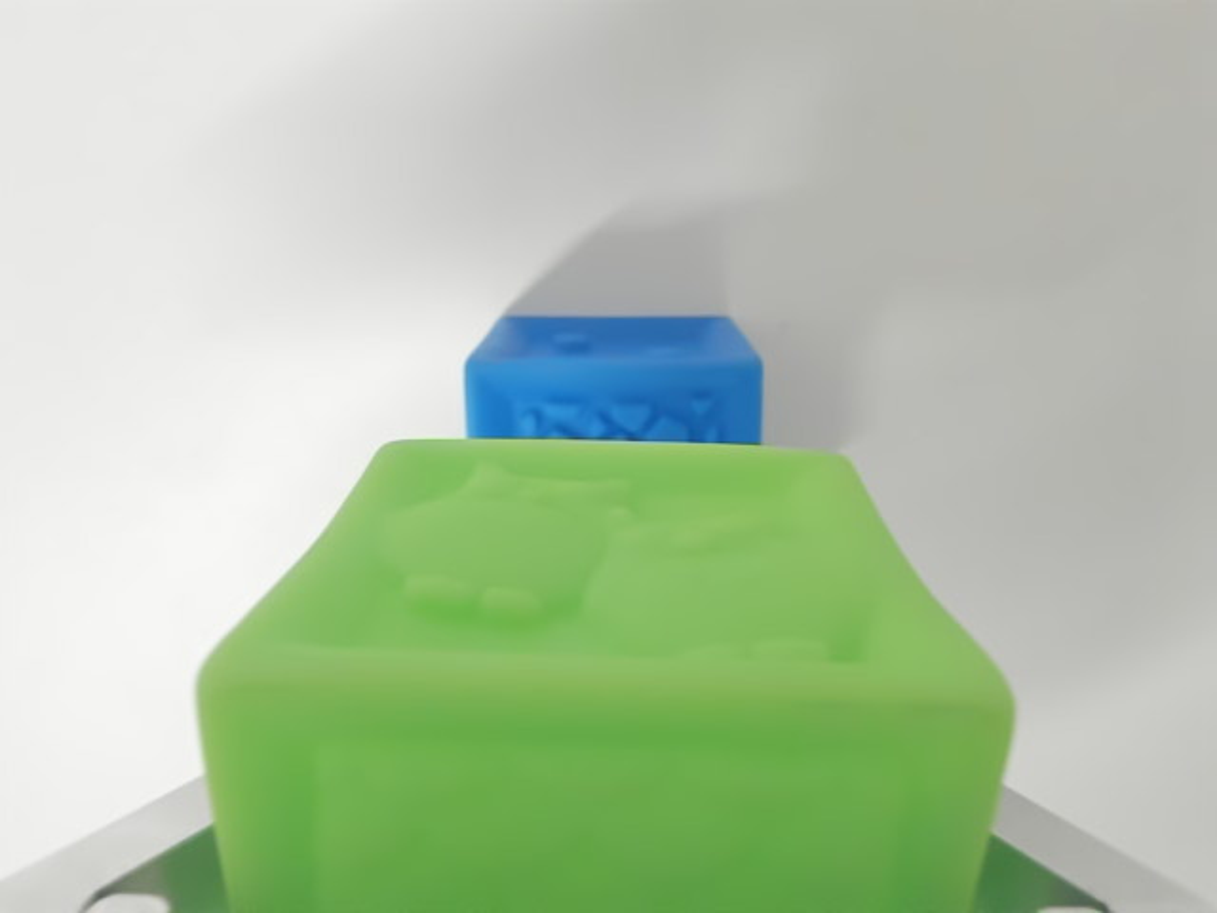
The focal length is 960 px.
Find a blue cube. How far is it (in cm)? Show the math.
Position in the image: (611, 379)
Endpoints: (466, 379), (761, 379)
Apparent span = 761 - 466 = 295 px
Actual span: about 5.3 cm
Distance from the camera = focal length * actual span / apparent span = 960 * 5.3 / 295 = 17.2 cm
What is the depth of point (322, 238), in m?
0.21
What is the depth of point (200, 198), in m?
0.21
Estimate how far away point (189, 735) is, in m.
0.25
